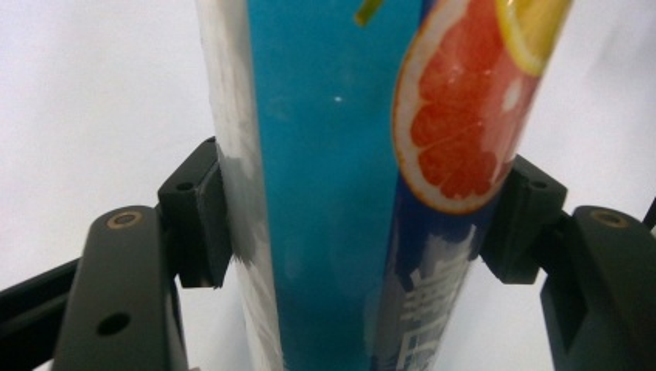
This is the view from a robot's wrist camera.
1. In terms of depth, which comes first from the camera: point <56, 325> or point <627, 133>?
point <56, 325>
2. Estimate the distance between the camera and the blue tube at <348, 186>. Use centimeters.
5.9
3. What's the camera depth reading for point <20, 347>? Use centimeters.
6.2
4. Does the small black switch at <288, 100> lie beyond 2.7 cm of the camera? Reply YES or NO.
Not in frame
